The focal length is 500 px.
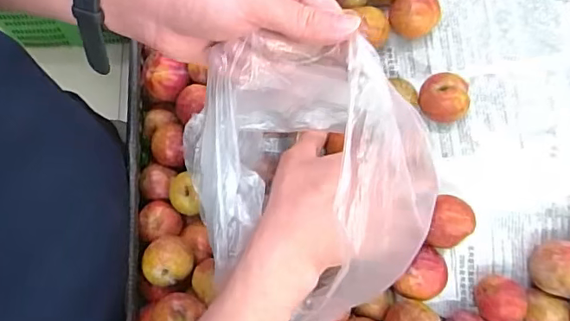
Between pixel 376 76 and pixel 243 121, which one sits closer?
pixel 376 76

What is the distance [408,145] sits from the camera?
0.377m

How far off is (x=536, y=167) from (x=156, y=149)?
342 millimetres

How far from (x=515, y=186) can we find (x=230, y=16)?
33.1 cm

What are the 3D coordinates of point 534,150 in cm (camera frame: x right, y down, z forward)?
(21.4, -1.0, 49.0)

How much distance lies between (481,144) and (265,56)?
271 millimetres

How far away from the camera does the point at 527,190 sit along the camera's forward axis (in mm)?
493

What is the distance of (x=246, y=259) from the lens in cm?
35.2

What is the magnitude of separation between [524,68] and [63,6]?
0.405m

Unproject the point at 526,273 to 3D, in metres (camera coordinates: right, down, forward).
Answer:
(0.212, 0.101, 0.505)

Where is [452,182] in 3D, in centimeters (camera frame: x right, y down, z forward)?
(15.0, 1.9, 50.1)

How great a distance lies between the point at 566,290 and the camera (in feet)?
1.534

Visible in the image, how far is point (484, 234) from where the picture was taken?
0.495m

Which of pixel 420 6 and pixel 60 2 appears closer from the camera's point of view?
pixel 60 2

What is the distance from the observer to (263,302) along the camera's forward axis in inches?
13.56

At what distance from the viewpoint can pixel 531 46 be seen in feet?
1.645

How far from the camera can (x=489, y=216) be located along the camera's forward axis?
49.5 cm

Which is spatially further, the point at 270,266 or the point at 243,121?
the point at 243,121

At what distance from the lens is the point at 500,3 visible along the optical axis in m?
0.518

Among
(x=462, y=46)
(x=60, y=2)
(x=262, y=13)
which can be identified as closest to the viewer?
(x=262, y=13)

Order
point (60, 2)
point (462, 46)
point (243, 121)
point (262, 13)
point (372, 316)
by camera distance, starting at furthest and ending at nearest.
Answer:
1. point (462, 46)
2. point (372, 316)
3. point (243, 121)
4. point (60, 2)
5. point (262, 13)

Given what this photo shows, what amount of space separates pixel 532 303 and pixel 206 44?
0.363 meters

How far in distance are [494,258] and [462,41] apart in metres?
0.205
